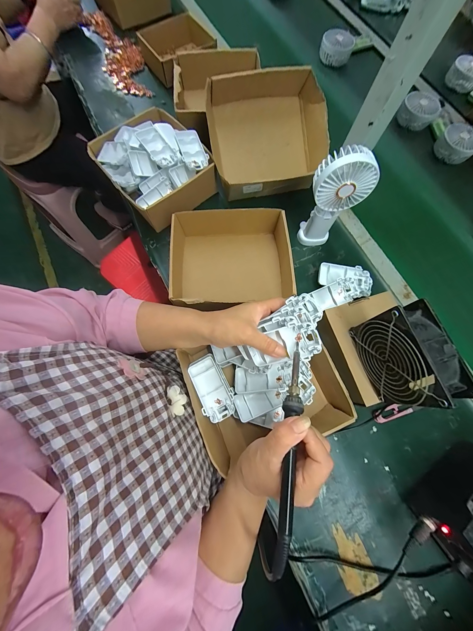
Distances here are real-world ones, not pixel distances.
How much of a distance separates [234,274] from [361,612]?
0.56 m

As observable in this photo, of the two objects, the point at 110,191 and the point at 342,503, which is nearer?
the point at 342,503

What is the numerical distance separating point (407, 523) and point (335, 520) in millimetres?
112

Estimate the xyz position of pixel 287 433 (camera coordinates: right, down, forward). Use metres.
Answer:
(0.050, 0.116, 0.219)

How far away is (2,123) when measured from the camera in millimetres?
678

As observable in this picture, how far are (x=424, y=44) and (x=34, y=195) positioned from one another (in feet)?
3.92

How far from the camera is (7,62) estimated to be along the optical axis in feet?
1.90

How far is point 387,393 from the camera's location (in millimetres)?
320

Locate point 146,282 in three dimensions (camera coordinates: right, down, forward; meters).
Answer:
(-0.300, -0.108, 0.742)

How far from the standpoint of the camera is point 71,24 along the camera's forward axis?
0.66 metres

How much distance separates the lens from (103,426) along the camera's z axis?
21.7cm

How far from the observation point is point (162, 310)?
1.111 ft

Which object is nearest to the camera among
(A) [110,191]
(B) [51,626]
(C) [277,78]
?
(B) [51,626]

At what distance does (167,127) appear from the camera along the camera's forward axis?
0.46 m

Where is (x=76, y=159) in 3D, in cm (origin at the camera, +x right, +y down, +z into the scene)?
(-60.7, -59.1, 85.1)

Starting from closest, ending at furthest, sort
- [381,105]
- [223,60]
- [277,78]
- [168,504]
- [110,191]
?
[168,504], [381,105], [277,78], [223,60], [110,191]

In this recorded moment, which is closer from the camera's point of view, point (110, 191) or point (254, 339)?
point (254, 339)

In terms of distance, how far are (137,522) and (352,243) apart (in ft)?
1.81

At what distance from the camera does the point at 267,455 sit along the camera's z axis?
0.23m

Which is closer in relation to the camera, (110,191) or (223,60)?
(223,60)

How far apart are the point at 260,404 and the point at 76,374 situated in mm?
251

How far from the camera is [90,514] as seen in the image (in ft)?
0.56

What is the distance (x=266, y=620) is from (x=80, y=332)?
142.0 centimetres
